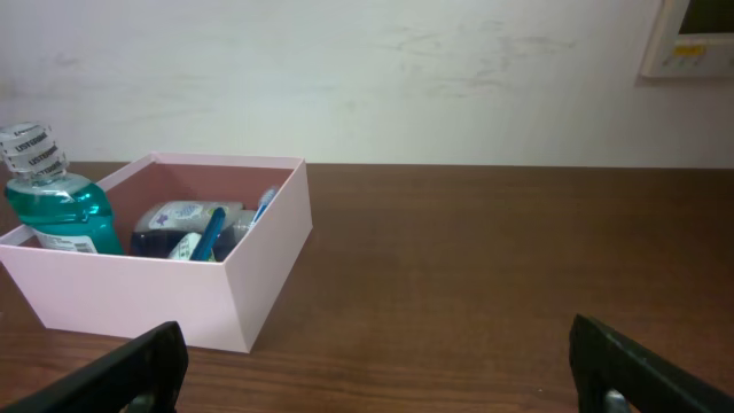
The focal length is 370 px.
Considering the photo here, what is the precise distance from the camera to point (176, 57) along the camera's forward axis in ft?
1.866

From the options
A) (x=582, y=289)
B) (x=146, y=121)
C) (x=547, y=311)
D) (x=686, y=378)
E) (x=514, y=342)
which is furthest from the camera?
(x=146, y=121)

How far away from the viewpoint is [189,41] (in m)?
0.556

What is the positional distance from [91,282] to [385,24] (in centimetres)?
46.3

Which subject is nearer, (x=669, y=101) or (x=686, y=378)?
(x=686, y=378)

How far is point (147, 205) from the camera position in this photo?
43.2 centimetres

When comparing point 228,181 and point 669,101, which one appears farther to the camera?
point 669,101

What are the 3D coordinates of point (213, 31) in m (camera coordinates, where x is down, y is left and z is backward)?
(-0.256, 0.221, -0.546)

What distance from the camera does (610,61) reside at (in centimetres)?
52.2

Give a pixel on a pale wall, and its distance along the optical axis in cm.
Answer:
[377, 79], 56.2 cm

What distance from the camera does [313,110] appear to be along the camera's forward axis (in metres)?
0.594

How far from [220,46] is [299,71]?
0.123 meters

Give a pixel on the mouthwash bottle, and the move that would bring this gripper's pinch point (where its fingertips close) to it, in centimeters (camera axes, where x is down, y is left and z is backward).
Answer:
[57,207], offset (-3.3, 21.8, -16.8)

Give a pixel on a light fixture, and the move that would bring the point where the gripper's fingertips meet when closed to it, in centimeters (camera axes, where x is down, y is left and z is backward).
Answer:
(694, 34), offset (-26.3, -44.3, -40.0)

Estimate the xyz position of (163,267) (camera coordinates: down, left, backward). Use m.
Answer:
(0.044, 0.139, -0.257)

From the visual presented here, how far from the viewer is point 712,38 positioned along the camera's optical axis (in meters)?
0.496

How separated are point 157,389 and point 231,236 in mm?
318

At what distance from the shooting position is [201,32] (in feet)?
1.798

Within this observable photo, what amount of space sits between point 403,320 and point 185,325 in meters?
0.178

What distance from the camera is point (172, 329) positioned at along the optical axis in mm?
90
